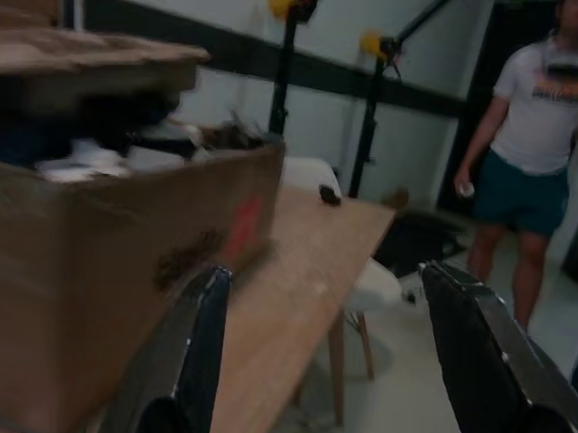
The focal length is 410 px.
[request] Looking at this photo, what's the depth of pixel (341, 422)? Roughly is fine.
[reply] 111 cm
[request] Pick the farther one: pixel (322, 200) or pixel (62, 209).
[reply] Pixel (322, 200)
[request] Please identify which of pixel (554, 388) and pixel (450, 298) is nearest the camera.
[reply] Pixel (554, 388)
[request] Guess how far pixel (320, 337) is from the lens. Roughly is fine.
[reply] 47 cm
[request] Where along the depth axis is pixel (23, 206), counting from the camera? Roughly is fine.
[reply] 24 cm
